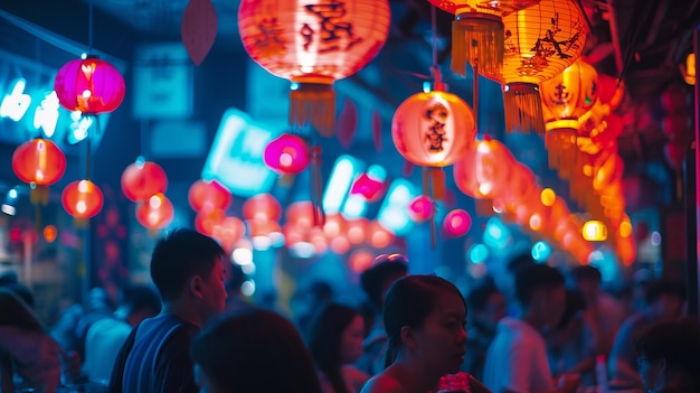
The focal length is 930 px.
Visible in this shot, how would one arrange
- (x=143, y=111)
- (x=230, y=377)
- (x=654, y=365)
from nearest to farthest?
1. (x=230, y=377)
2. (x=654, y=365)
3. (x=143, y=111)

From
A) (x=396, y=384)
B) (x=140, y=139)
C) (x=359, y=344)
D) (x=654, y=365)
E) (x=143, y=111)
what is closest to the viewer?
(x=396, y=384)

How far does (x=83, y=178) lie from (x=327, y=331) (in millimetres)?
8487

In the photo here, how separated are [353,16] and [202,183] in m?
10.7

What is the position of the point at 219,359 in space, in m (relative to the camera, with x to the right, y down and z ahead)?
(-0.29, 0.37, 2.08)

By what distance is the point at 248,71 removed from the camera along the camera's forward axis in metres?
16.6

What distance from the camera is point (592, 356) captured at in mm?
8227

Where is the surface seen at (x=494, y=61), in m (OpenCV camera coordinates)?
(0.63, -0.59, 4.05)

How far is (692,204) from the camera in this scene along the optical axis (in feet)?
28.0

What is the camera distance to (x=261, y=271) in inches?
1036

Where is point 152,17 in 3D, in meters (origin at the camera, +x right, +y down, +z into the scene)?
(-2.93, -2.66, 13.80)

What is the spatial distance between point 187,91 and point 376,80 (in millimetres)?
6734

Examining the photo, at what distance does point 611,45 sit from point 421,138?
252cm

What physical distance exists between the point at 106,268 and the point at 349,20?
11.0 meters

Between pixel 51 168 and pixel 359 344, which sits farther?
pixel 51 168

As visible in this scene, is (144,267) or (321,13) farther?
(144,267)

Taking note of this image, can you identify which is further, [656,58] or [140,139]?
[140,139]

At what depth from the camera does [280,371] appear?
2053 mm

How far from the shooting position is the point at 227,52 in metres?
17.4

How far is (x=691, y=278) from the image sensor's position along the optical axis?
7.64 metres

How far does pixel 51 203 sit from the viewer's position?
42.0 ft

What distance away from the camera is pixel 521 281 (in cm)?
572

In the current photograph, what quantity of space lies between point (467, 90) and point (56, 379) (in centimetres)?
875
